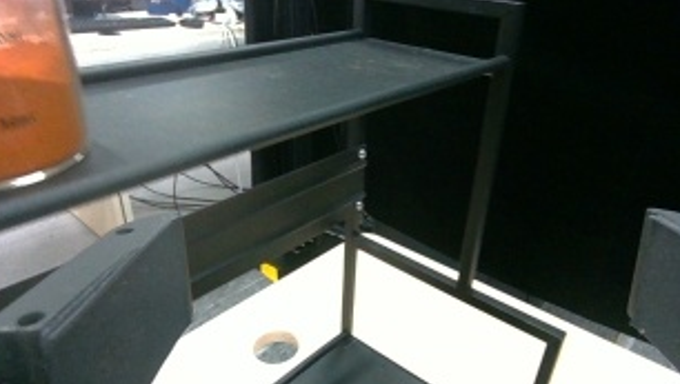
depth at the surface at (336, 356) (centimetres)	49.9
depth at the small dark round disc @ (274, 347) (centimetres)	51.5
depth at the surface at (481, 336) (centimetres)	53.8
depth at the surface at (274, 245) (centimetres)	33.0
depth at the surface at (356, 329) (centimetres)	54.7
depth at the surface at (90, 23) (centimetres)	174.4
